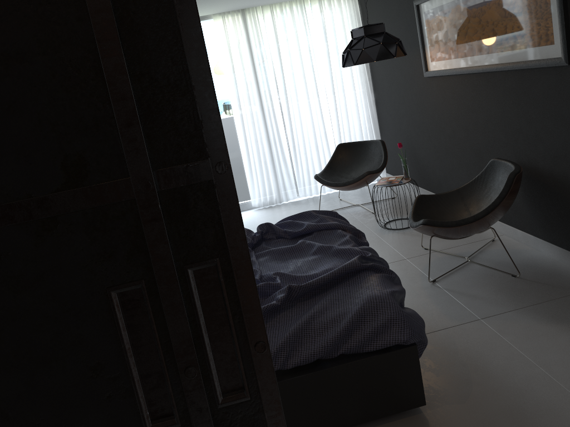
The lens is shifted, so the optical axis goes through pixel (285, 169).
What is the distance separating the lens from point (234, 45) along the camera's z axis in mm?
6048

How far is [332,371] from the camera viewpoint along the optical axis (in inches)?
82.8

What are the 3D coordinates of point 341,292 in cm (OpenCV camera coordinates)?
(27, 59, 238)

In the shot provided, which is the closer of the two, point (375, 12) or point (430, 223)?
point (430, 223)

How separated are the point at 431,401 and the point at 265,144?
438 cm

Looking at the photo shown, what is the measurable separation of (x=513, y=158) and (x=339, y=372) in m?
2.36

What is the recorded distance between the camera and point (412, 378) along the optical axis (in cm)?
217

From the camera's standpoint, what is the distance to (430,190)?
5299 mm

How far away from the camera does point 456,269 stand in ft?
11.7

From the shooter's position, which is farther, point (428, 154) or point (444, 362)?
point (428, 154)

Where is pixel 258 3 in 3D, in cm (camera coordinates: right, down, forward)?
(-31, -193, 570)

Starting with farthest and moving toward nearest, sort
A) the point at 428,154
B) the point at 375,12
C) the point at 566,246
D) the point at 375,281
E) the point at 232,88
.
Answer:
the point at 232,88 > the point at 375,12 > the point at 428,154 > the point at 566,246 > the point at 375,281

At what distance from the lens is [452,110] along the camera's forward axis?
175 inches

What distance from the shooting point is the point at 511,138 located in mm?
3651

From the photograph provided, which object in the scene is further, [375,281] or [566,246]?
[566,246]

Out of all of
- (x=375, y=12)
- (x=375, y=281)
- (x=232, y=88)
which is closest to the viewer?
(x=375, y=281)

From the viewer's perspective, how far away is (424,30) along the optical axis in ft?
15.2

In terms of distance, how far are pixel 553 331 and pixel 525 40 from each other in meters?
1.84

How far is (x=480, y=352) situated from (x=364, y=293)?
79 centimetres

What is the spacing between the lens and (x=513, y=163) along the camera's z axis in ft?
11.5

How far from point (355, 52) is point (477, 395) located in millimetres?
2898

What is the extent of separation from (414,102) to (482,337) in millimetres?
3015

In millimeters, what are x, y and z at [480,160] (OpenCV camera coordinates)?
(1652, -78, 4152)
